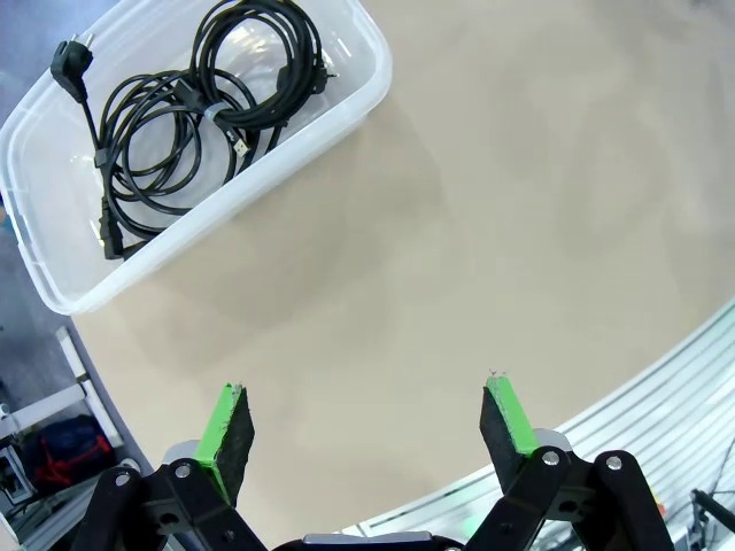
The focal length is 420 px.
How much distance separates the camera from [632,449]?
1.719ft

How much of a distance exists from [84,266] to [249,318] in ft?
0.565

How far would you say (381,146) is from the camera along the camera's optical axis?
366 mm

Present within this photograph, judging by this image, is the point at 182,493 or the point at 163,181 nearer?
the point at 182,493

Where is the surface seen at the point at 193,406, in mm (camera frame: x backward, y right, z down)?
(-392, -177, 127)

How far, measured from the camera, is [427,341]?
1.237 ft

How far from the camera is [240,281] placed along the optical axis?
38.0 cm

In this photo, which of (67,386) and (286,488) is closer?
(286,488)

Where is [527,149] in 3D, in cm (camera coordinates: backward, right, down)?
(-36.0, 15.4, -12.6)

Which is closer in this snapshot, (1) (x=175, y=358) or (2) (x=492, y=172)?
(2) (x=492, y=172)

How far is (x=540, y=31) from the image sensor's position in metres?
0.350

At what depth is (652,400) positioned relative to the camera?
1.698 feet

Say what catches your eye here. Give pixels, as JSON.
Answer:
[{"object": "cables", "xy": [185, 126]}]

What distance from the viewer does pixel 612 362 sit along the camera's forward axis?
371 mm

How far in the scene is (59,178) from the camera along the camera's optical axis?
33.7 cm

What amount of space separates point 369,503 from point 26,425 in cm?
122.2

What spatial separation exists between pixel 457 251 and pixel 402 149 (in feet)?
0.347
